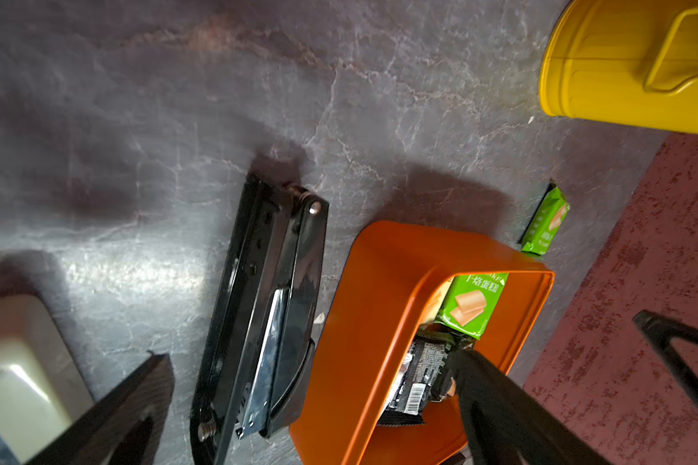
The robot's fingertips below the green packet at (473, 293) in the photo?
yes
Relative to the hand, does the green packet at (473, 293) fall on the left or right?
right
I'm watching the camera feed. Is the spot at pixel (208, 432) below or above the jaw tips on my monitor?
below
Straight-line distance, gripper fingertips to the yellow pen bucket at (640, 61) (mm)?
~266 millimeters
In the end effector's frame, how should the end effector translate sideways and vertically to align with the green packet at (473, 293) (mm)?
right 137 millimeters, then down 93 millimeters
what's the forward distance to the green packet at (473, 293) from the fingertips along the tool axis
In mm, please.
~129 millimeters
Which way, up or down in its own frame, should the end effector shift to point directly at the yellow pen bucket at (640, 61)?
up
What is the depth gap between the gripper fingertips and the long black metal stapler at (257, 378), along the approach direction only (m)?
~0.038 meters
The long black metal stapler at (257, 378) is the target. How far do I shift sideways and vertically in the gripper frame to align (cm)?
left 3.0 centimeters, then down 6.3 centimeters
